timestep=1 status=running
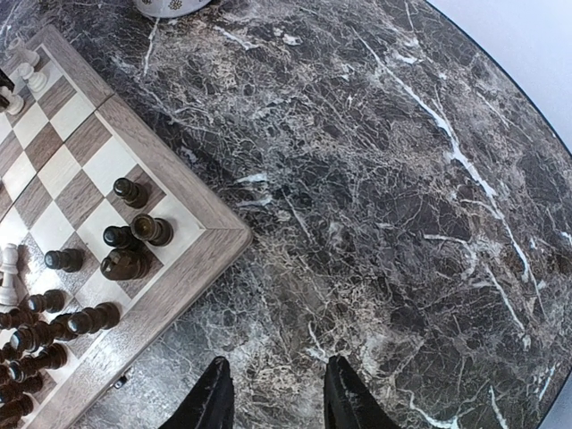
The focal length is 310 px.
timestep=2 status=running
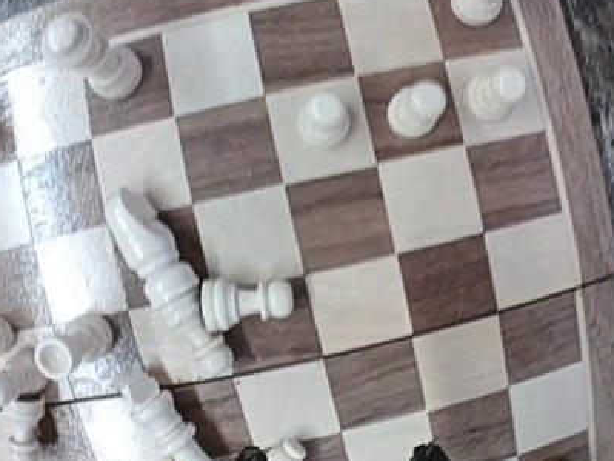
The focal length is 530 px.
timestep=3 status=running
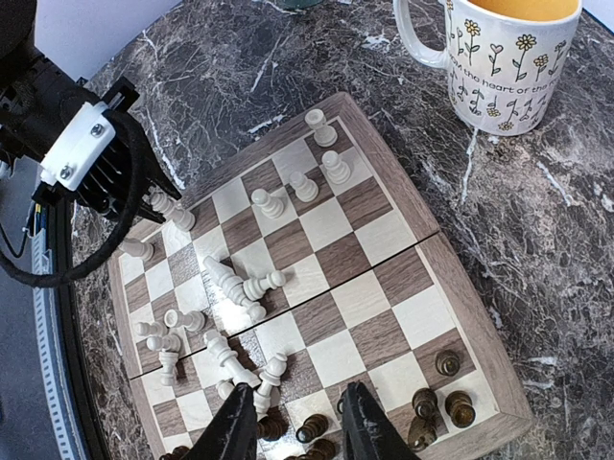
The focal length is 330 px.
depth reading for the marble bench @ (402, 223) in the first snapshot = 21.1 cm
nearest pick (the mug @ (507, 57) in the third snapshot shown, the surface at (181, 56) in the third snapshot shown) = the mug @ (507, 57) in the third snapshot shown
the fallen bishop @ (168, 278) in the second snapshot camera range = 15.6 cm
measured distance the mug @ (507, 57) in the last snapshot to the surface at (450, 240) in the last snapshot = 12.9 cm
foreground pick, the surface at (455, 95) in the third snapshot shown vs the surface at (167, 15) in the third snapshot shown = the surface at (455, 95) in the third snapshot shown
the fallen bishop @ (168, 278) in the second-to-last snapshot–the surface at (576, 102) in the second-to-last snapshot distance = 15.0 cm
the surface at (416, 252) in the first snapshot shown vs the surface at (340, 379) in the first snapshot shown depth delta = 13.2 cm
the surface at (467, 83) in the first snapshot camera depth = 24.1 cm
